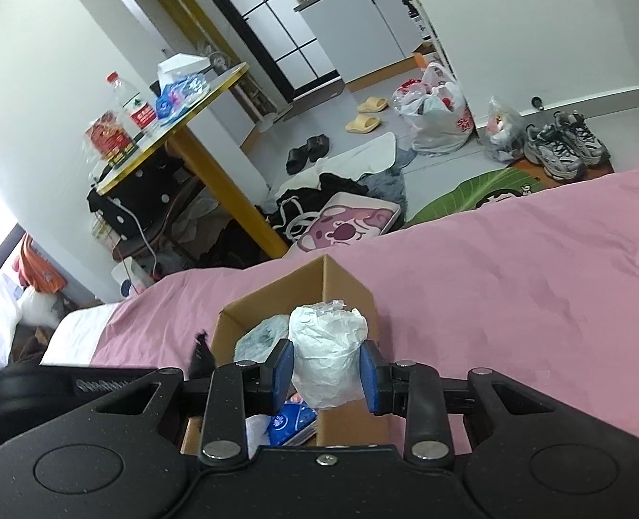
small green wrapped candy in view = NO
